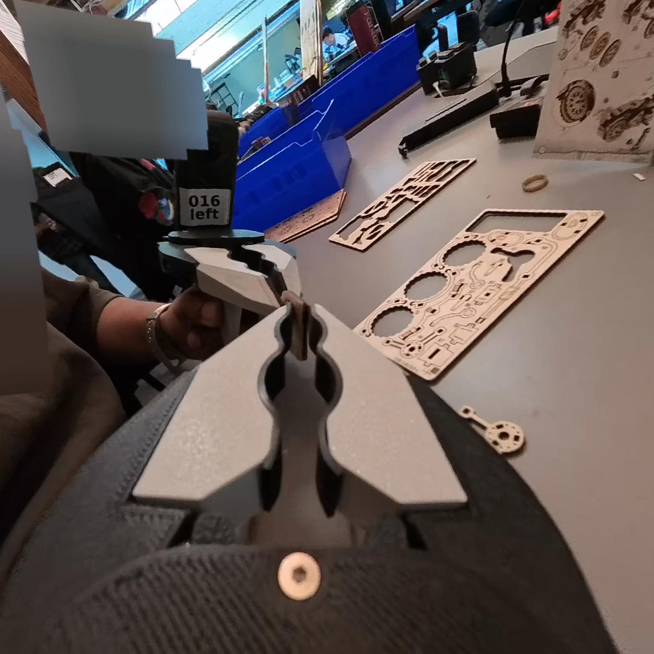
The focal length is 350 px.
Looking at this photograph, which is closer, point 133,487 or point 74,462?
point 133,487

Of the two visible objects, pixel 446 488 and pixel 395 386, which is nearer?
pixel 446 488

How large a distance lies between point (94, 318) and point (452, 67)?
2.324 feet

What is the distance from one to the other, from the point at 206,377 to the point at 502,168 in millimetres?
379

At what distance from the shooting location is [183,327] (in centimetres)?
27.1

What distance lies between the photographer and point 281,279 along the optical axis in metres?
0.175

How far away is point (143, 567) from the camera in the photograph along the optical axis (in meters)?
0.048

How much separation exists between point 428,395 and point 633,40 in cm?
30.2

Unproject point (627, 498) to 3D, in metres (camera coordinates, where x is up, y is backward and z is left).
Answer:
(-0.063, -0.133, -0.108)

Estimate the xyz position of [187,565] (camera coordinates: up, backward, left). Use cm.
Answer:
(-3.5, -4.8, 2.1)

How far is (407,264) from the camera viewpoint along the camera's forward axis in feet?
1.053

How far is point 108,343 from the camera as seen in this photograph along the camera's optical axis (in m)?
0.355

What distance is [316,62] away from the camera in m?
1.137

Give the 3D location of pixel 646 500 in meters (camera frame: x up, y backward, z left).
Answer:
(-0.062, -0.130, -0.112)

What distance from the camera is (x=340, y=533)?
0.171 m

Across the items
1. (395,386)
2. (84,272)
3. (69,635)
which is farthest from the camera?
(84,272)

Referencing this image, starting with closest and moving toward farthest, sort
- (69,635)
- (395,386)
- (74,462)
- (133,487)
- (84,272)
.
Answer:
(69,635) → (133,487) → (395,386) → (74,462) → (84,272)

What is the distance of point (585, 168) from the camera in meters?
0.295

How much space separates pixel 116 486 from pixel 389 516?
0.051m

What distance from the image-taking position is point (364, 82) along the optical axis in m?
0.845

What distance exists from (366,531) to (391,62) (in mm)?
1020

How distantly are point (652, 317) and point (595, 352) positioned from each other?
0.099 ft
